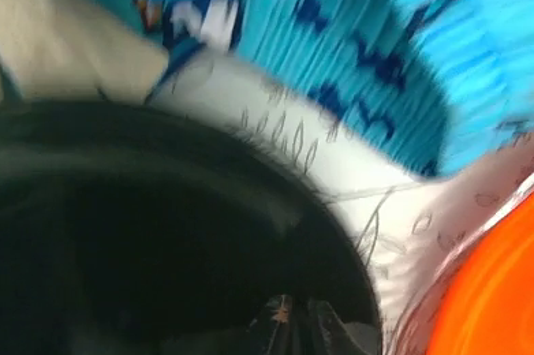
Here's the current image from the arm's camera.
From the jaws, how far left or right is the blue patterned cloth @ x=441, y=30?
1: 0.023 meters right
2: 0.023 meters left
=> 1: 0.023 meters right
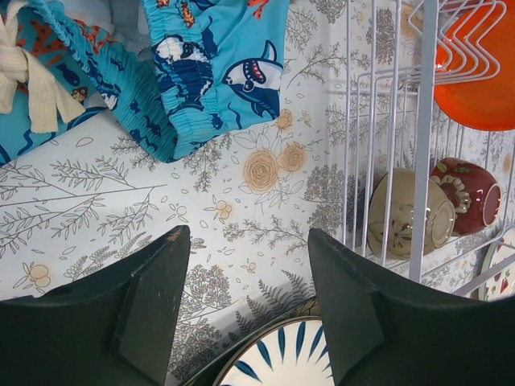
From the jaws, how far left or right is the dark red bowl @ x=471, y=188?
1: 0.280 meters right
2: 0.280 meters left
=> 1: 0.280 meters right
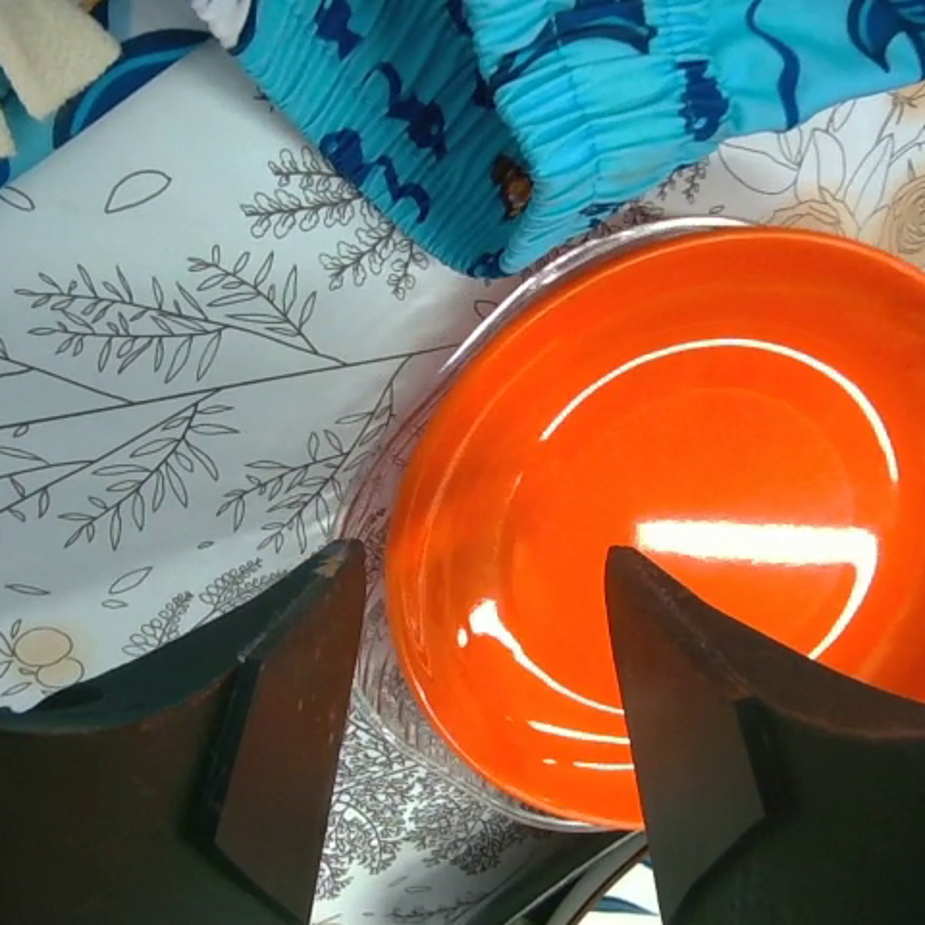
From the jaws, how far left or right is the orange plate @ x=767, y=409?
1: 0.070 meters right
2: 0.070 meters left
=> 1: 0.070 meters right
